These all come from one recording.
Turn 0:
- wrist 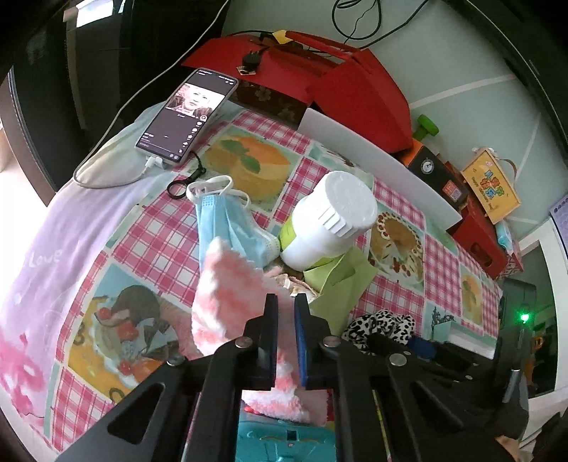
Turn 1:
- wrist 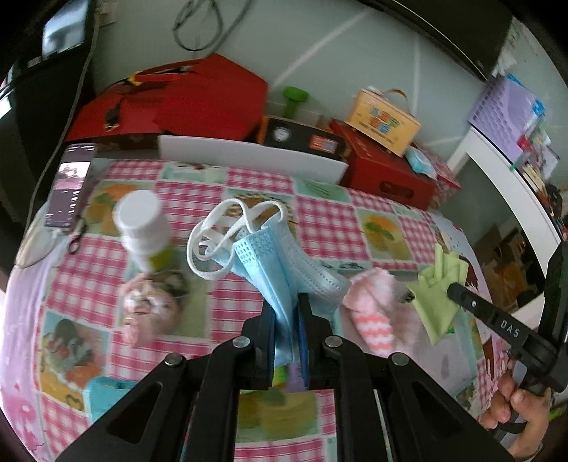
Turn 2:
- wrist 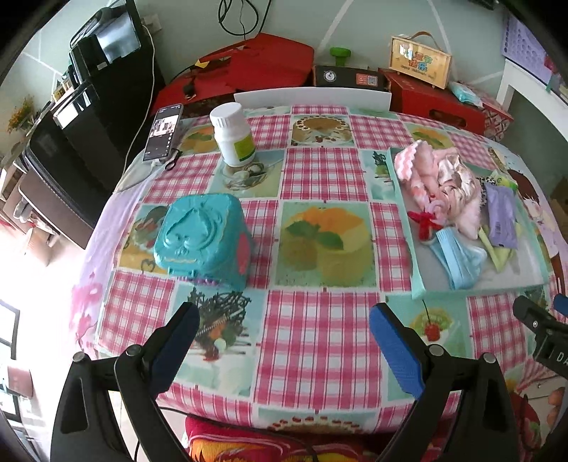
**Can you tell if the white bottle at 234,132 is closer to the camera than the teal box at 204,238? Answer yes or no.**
no

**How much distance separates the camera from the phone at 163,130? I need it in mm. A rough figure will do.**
~398 millimetres

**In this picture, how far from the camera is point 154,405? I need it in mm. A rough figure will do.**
~44 millimetres

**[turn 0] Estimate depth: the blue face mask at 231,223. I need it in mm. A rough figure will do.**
~193 millimetres

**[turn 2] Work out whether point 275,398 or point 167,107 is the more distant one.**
point 167,107

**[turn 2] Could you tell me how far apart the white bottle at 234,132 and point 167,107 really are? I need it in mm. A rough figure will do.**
~303 millimetres

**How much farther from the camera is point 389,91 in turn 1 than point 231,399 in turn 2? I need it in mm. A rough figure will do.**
307 millimetres

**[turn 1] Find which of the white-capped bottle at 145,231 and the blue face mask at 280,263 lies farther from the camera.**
the white-capped bottle

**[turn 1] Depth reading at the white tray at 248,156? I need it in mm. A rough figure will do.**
~410 millimetres

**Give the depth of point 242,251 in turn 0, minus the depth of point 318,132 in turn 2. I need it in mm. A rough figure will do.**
-180 millimetres

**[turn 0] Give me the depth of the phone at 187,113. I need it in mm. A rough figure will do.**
~227 millimetres

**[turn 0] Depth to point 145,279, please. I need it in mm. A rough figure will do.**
~164 millimetres

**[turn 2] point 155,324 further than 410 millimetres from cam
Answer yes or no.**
no

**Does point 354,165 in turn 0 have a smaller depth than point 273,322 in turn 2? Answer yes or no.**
no

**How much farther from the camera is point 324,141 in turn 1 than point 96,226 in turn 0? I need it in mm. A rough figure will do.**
257 millimetres

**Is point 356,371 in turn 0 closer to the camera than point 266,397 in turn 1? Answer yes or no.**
yes

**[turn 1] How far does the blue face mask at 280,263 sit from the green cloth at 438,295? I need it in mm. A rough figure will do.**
~185 millimetres

